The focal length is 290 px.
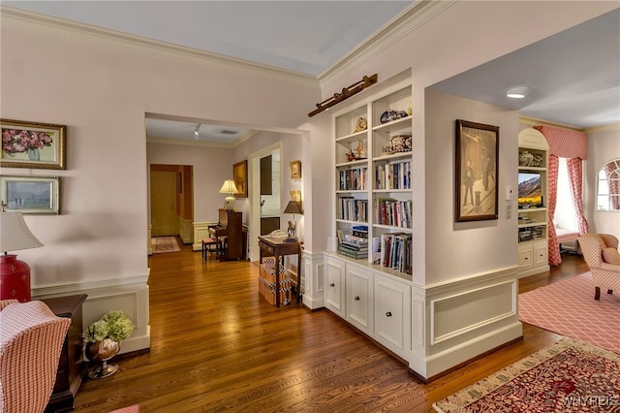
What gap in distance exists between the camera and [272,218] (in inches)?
250

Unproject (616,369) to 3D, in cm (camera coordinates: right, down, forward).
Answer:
(241, 128, 228)

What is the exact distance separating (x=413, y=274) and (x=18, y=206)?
3109 millimetres

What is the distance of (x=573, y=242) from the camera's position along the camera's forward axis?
641 centimetres

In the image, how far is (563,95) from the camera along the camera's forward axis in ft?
7.86

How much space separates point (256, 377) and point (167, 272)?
3.87 metres

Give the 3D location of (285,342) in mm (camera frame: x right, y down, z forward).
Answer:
(-238, 1312, 2797)

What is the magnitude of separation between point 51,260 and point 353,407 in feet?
8.36

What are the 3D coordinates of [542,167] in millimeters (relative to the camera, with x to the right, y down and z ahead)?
(4204, -708, 5234)

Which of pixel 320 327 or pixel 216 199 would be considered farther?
pixel 216 199

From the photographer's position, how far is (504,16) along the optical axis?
1.72 m

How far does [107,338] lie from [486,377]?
2990 mm

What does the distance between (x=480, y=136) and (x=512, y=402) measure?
2.01 m

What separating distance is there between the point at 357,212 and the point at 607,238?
376cm

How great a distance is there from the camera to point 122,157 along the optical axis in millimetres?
2525

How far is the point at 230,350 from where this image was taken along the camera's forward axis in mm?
2662

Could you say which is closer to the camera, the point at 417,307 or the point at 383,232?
the point at 417,307

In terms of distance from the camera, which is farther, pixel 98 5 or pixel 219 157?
pixel 219 157

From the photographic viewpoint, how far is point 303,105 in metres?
3.43

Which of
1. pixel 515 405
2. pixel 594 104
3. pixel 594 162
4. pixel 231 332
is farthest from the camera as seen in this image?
pixel 594 162

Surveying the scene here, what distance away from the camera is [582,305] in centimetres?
360

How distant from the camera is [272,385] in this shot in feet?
7.11

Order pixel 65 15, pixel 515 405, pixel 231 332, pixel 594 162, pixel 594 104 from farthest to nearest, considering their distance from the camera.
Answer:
1. pixel 594 162
2. pixel 594 104
3. pixel 231 332
4. pixel 65 15
5. pixel 515 405
